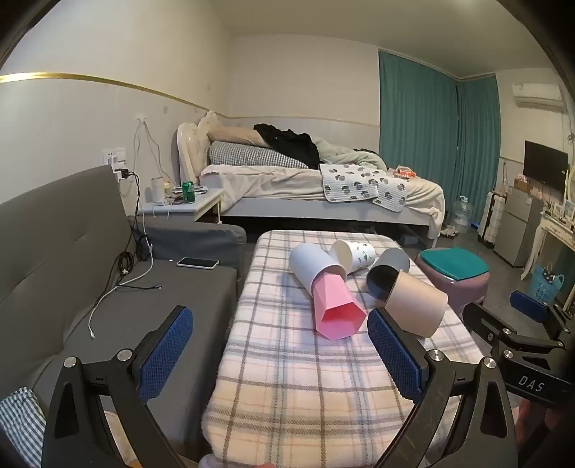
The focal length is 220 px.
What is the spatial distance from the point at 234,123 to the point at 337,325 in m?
2.968

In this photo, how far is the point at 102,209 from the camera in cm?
64.0

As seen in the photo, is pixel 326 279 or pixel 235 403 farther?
pixel 326 279

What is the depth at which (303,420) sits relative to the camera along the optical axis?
177mm

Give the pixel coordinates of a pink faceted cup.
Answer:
[336, 309]

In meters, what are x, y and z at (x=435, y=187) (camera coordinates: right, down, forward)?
(1.270, -0.489, 1.435)

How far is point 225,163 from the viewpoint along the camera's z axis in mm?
1607

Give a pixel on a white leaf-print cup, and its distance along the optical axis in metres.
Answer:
(354, 253), 0.410 metres

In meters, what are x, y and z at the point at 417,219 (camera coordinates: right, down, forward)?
(1.107, -0.221, 1.517)

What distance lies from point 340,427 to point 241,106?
3158 mm

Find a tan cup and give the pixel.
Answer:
[417,304]

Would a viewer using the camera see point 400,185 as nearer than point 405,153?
Yes

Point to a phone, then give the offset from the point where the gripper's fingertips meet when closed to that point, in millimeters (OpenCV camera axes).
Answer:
(198, 262), offset (-325, 27, 717)

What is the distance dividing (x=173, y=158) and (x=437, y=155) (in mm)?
3584

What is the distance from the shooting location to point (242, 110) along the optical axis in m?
2.522

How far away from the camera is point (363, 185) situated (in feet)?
4.787

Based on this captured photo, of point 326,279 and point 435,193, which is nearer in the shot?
point 326,279

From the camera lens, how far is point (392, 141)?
2.634 m

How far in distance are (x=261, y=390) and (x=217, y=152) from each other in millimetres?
1758

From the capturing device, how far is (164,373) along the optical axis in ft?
0.234

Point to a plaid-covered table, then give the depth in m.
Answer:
(288, 378), 0.229 m

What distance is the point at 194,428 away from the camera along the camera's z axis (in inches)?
12.75

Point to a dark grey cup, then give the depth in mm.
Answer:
(389, 272), 348 mm
